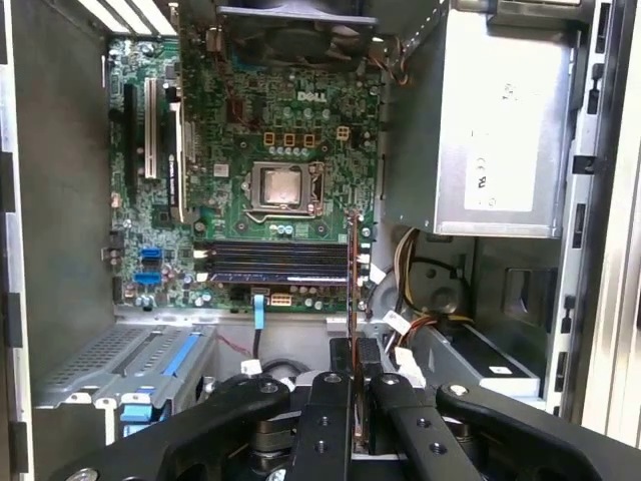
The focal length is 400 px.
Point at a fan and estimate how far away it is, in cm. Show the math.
Position in the image: (314, 34)
Opposite edges: (225, 35), (372, 35)
Apparent span = 372 − 225 = 147 px
True span ≈ 9.3 cm
Distance = focal length × true span ÷ apparent span = 400 × 9.3 ÷ 147 = 25.3 cm
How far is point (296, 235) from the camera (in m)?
0.379
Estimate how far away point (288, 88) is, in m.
0.358
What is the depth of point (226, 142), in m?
0.364
